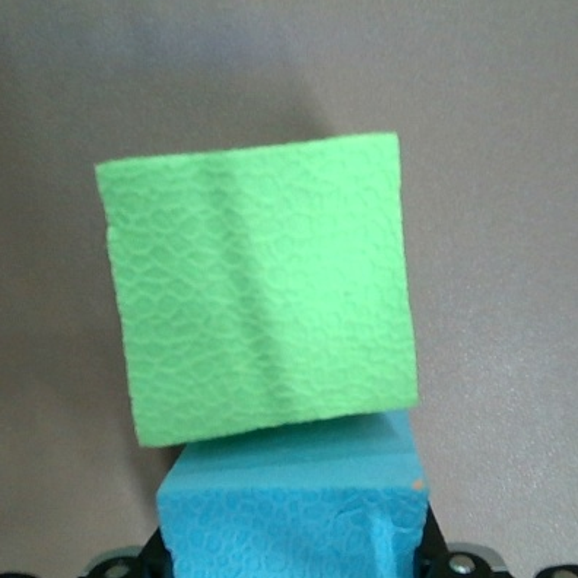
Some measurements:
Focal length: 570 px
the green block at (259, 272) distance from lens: 0.12 m
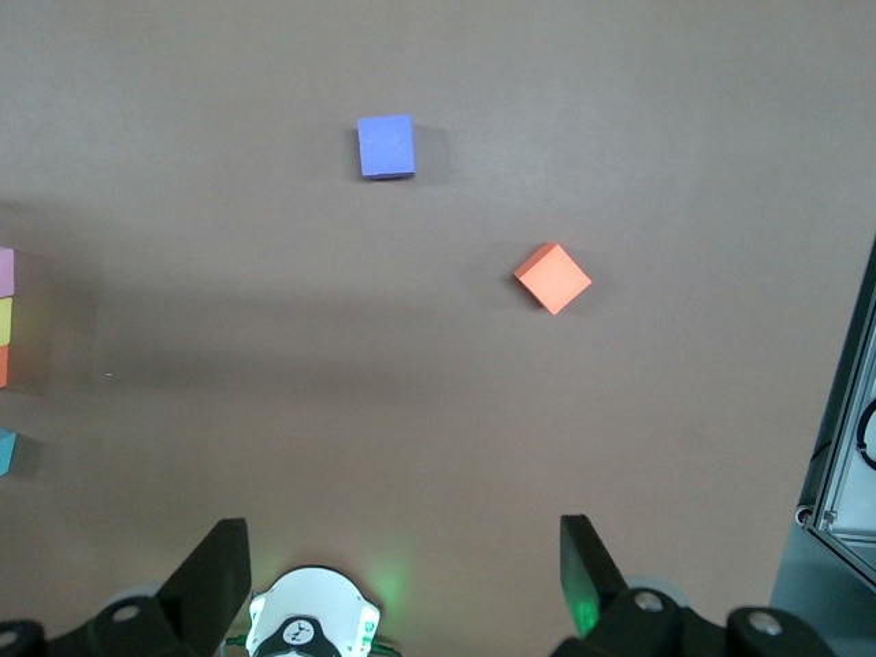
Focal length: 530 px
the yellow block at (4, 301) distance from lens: 0.66 m
